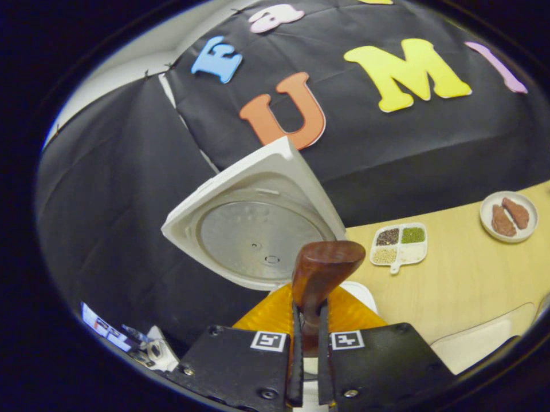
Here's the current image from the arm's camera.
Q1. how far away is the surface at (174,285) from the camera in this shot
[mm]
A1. I'd say 855 millimeters.

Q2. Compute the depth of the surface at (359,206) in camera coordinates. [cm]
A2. Roughly 64.6 centimeters from the viewpoint.

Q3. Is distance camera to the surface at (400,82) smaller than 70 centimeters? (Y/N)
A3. Y

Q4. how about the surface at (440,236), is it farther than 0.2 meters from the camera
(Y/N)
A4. Y

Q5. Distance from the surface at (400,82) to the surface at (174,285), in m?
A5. Roughly 1.456 meters.

